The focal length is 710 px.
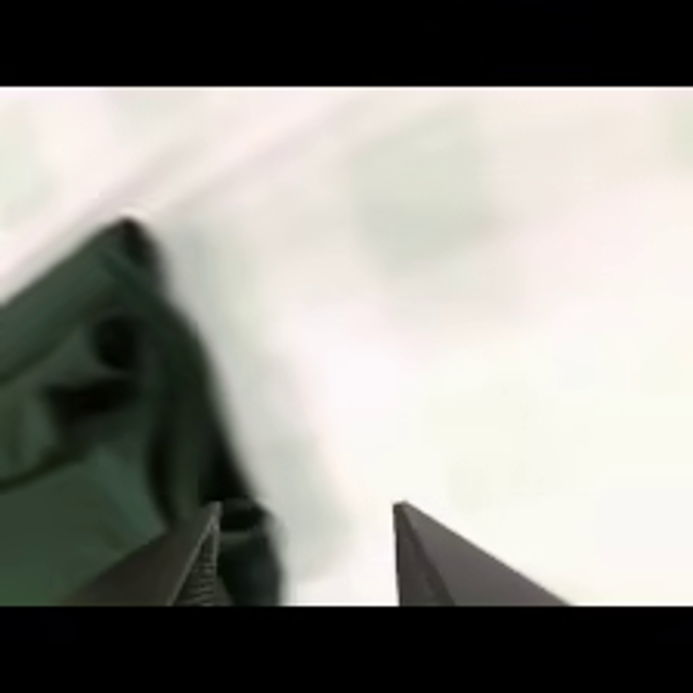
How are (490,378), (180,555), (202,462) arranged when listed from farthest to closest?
1. (202,462)
2. (490,378)
3. (180,555)

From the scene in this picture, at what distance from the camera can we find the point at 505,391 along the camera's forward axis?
20.9cm

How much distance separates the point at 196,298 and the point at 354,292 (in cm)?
6.7

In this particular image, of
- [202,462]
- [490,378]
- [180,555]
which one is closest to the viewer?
[180,555]

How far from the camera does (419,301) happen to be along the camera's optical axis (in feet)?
0.70

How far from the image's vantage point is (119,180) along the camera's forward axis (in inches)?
10.36

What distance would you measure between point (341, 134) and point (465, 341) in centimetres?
7.1

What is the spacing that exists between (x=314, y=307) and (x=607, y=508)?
0.357 ft

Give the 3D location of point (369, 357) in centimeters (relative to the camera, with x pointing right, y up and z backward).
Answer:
(2.2, 0.9, -23.1)

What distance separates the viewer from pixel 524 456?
213 mm

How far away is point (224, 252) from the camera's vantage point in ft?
0.82

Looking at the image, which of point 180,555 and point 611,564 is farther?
point 611,564

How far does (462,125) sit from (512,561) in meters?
0.14

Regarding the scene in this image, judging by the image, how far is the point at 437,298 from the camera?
0.691 ft

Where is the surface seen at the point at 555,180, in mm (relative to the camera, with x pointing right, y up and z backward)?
(65, 52, -182)

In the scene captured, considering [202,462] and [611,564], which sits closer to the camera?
[611,564]

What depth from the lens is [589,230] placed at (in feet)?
0.60

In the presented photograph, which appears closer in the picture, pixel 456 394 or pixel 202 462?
pixel 456 394

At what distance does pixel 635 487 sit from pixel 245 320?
0.446 ft

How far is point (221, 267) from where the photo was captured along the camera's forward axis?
0.25m

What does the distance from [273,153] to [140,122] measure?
0.06 metres

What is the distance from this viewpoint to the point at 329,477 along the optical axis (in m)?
0.26

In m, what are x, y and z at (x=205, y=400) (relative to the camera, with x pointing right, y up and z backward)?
(-0.037, -0.006, -0.276)
